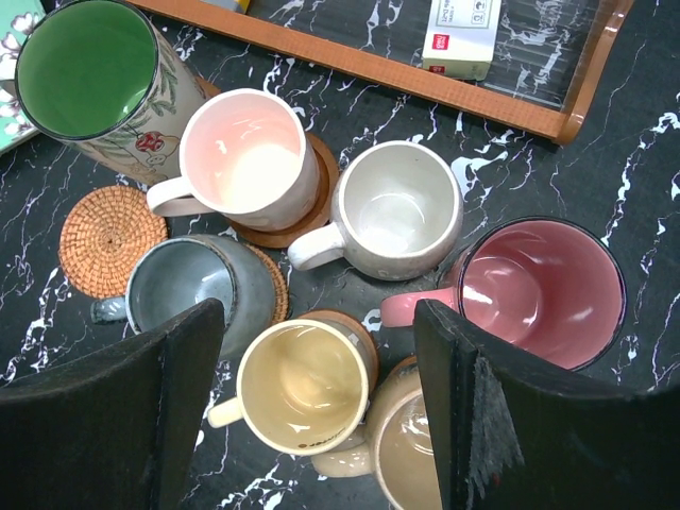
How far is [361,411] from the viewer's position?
0.247 meters

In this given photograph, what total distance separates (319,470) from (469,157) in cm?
27.2

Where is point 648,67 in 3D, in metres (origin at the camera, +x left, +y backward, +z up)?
(-0.262, -0.352, 0.163)

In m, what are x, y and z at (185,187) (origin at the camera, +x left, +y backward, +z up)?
(0.109, -0.291, 0.050)

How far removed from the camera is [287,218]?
319 millimetres

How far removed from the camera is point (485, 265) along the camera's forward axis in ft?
1.100

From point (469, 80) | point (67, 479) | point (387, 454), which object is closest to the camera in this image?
point (67, 479)

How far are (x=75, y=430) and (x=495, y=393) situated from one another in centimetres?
7.0

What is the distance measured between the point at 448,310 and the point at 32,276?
420 millimetres

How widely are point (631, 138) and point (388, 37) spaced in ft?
0.746

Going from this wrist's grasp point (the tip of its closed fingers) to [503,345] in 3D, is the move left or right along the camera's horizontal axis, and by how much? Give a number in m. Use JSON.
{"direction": "right", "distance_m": 0.046}

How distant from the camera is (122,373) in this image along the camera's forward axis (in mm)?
79

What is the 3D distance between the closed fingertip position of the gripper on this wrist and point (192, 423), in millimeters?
56

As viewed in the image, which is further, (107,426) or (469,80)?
(469,80)

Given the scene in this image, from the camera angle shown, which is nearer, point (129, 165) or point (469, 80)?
point (129, 165)

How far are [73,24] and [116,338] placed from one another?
25.2 centimetres

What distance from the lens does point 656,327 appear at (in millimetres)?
328

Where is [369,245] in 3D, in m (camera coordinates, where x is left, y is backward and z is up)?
(-0.018, -0.265, 0.008)

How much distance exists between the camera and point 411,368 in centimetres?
28.8

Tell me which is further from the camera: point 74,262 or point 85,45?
point 74,262

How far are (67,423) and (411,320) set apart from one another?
19.3 cm

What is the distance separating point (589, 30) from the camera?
360 millimetres

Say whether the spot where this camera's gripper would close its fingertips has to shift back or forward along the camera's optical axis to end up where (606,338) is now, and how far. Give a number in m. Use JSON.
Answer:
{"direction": "forward", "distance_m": 0.067}

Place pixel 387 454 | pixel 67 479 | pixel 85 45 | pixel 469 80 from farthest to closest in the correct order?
pixel 469 80
pixel 85 45
pixel 387 454
pixel 67 479

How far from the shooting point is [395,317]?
24.1cm

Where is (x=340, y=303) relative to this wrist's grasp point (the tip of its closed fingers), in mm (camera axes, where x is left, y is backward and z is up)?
(-8, -209, -21)

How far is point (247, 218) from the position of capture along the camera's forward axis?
0.291 meters
